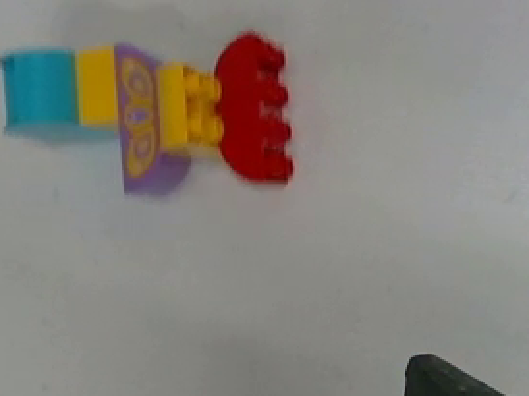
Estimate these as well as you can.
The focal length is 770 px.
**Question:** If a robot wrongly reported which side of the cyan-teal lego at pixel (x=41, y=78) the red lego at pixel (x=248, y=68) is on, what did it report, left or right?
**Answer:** Left

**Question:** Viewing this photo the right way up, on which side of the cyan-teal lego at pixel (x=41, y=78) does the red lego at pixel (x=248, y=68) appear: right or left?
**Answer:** Right

